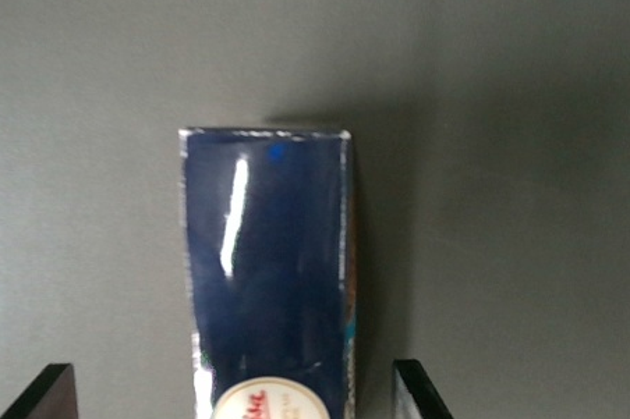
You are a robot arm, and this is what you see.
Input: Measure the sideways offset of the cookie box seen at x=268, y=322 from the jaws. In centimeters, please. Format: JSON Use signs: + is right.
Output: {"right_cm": 1.2}
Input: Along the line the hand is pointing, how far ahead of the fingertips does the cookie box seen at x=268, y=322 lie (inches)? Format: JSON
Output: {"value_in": 0.3}
